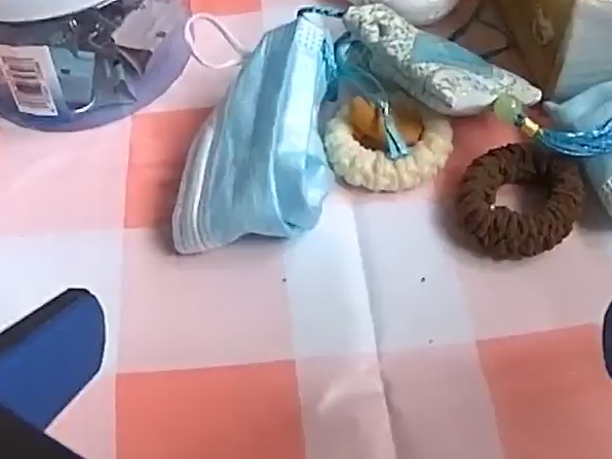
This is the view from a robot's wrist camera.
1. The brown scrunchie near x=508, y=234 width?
Approx. 0.041 m.
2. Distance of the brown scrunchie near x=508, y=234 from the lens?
Approx. 0.242 m.
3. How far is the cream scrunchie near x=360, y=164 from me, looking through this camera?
Approx. 0.262 m.
